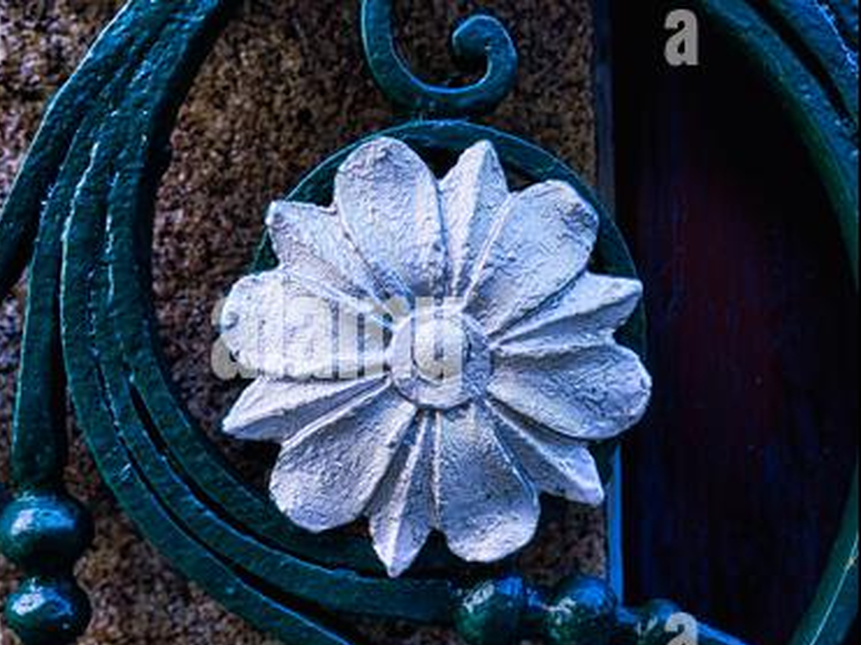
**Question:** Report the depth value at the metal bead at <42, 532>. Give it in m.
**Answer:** It's about 0.450 metres away.

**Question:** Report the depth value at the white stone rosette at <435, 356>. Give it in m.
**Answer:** It's about 0.446 metres away.

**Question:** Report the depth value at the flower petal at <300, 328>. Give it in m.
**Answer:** It's about 0.452 metres away.

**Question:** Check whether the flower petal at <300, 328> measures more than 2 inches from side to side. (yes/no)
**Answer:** no

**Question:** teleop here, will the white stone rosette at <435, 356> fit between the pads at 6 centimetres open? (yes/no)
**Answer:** no

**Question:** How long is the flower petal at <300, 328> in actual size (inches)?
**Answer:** It comes to about 1.5 inches.

